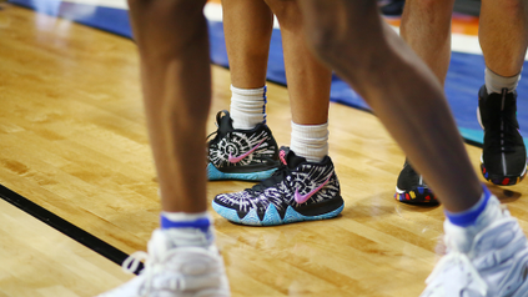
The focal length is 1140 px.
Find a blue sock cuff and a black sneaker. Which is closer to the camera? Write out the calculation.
Blue sock cuff: pixel (185, 223), depth ≈ 198.3 cm
Black sneaker: pixel (286, 195), depth ≈ 262.2 cm
Compare the depths: 198.3 < 262.2
Answer: blue sock cuff
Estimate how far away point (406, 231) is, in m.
2.628
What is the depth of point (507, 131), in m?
2.967
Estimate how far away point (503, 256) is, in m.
2.025
